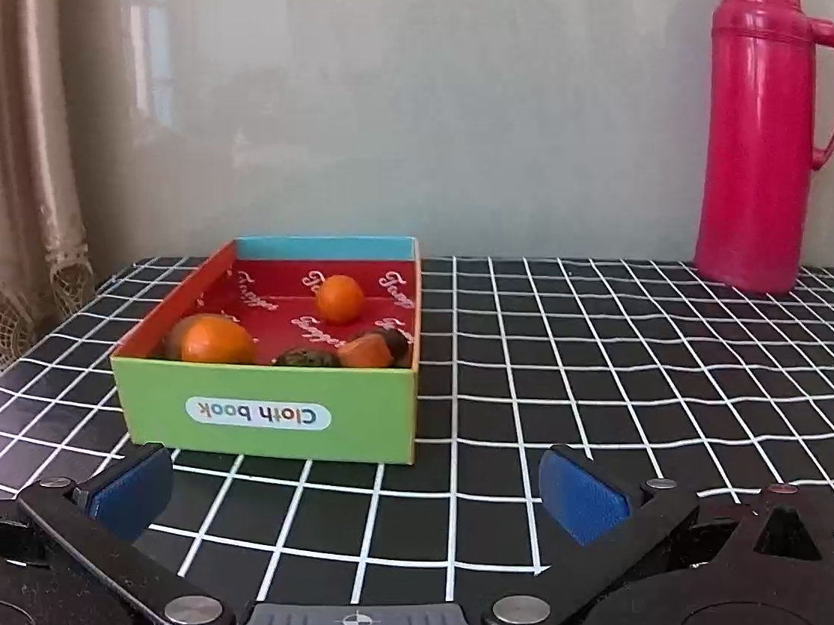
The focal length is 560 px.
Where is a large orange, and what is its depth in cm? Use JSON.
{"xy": [217, 341], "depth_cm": 30.7}
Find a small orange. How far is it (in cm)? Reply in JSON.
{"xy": [340, 297], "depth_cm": 45.0}
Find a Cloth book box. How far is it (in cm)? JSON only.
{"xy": [269, 416], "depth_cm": 28.8}
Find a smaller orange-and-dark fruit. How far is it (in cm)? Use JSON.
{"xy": [375, 350], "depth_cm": 36.0}
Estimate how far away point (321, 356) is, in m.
0.343
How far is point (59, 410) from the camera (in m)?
0.347
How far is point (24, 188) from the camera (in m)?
0.607
